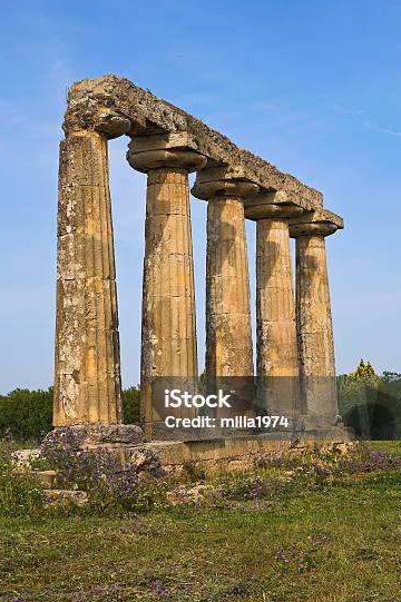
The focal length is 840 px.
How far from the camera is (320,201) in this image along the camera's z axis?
91.0 feet

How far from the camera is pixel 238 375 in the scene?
21948mm

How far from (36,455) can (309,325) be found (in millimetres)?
14441

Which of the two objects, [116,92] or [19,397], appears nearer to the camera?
[116,92]

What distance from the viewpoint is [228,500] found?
51.9ft

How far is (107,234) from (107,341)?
2068 mm

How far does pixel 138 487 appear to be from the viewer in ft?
48.6

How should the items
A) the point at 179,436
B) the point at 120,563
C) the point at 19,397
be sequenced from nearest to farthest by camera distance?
the point at 120,563, the point at 179,436, the point at 19,397

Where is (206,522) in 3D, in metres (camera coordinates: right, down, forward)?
(0.09, 3.41, 12.97)

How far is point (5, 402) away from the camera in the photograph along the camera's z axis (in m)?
38.9

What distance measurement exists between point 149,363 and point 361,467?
22.8 feet

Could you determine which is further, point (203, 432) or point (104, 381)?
point (203, 432)

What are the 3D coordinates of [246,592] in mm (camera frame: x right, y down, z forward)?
(469, 2960, 8559)

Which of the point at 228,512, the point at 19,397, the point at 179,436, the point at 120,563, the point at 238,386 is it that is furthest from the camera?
the point at 19,397

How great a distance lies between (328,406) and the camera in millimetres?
27569

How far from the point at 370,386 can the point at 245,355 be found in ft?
86.1

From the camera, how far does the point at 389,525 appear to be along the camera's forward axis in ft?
41.0

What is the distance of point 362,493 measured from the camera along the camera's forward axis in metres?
16.8

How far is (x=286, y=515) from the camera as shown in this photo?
13785mm

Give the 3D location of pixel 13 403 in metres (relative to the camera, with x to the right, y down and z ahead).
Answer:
(-8.51, 4.67, 38.45)

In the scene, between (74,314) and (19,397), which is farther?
(19,397)

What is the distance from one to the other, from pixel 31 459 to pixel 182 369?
4.80m

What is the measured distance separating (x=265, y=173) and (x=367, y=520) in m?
12.8
